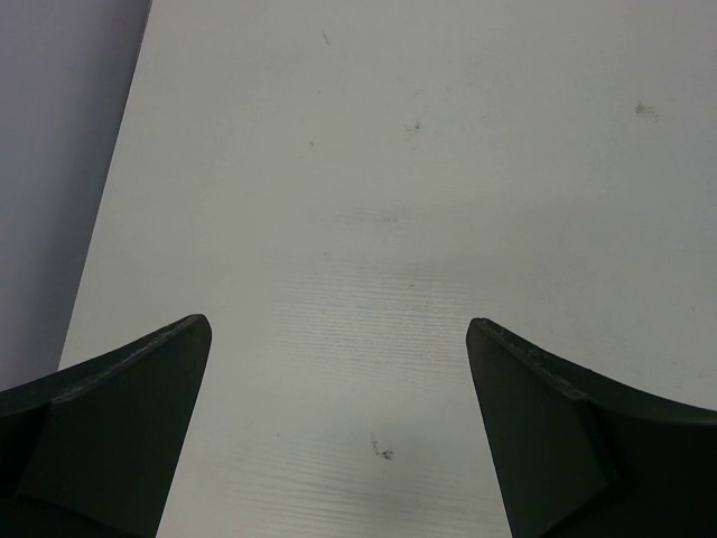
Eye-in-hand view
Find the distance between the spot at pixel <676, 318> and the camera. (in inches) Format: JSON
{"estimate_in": 12.8}
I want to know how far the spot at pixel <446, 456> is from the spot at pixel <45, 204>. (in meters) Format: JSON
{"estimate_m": 0.413}
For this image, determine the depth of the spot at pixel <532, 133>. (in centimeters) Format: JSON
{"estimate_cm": 37.4}
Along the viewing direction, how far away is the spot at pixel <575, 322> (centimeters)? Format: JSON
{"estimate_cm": 33.3}
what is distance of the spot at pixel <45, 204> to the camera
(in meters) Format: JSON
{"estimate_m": 0.400}
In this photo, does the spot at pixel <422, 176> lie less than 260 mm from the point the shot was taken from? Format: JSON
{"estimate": false}
